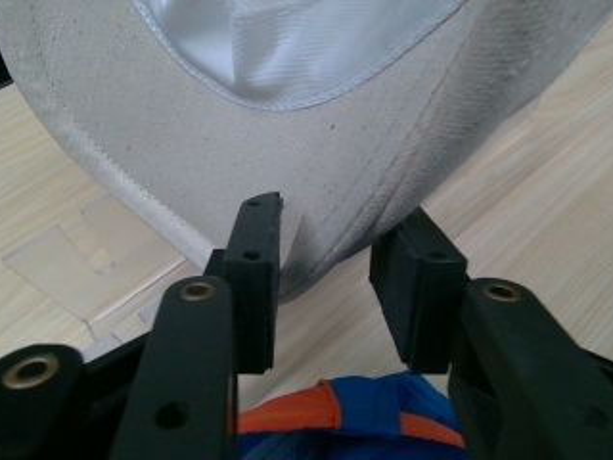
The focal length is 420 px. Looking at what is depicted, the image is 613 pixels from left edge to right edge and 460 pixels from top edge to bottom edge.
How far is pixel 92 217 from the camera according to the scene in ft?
0.596

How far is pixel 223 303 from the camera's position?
7.1cm

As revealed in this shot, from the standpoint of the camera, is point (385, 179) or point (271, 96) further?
point (271, 96)

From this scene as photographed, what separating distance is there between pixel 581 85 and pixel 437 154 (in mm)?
281

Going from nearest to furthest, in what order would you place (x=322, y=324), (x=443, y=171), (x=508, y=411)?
(x=508, y=411) < (x=443, y=171) < (x=322, y=324)

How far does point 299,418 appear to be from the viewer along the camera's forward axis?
0.136 metres

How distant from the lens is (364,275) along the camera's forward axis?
0.738 ft

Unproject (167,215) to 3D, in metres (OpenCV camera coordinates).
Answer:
(-0.056, -0.006, 0.166)

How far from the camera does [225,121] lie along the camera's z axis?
143mm

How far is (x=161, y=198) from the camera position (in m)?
0.166

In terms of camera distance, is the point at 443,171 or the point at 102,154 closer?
the point at 443,171

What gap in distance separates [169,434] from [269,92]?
0.110 m

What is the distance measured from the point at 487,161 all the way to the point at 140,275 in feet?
0.709

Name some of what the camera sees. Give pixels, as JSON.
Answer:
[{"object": "clear plastic sheet", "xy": [89, 259]}]

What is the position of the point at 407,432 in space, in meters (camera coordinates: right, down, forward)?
(0.033, 0.066, 0.136)

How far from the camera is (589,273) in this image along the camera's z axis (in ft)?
0.694

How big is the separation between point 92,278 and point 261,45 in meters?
0.143

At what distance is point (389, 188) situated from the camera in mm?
86
